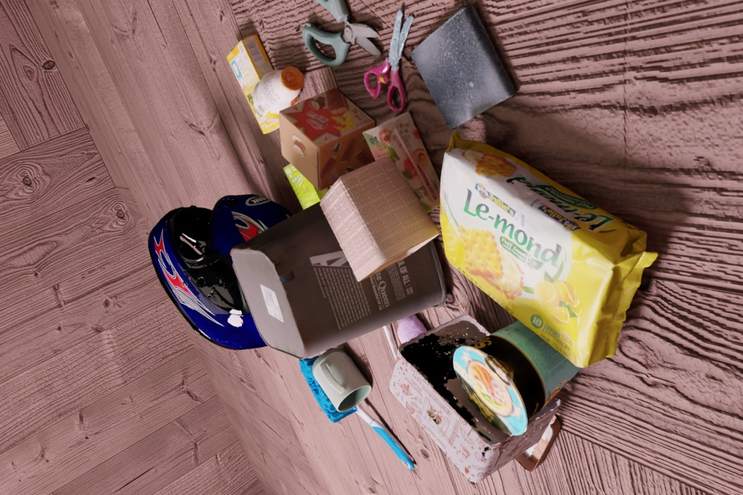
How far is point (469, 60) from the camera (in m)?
0.694
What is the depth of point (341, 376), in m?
1.321
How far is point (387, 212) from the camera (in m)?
0.765
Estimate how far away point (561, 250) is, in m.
0.660
